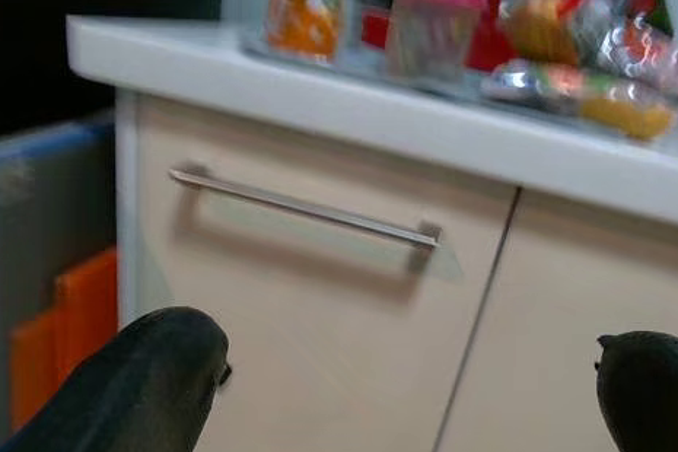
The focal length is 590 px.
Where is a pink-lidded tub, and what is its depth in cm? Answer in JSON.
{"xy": [438, 12], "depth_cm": 39.4}
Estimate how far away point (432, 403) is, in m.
0.476
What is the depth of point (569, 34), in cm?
39.2
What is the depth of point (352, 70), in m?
0.416
